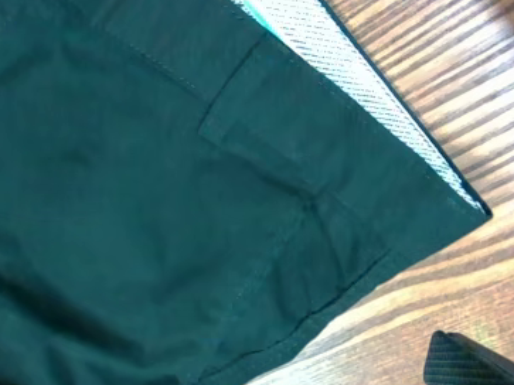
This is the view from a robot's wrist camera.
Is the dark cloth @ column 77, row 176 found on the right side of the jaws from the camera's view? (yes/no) no
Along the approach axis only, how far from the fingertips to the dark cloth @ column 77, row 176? around 0.127 metres
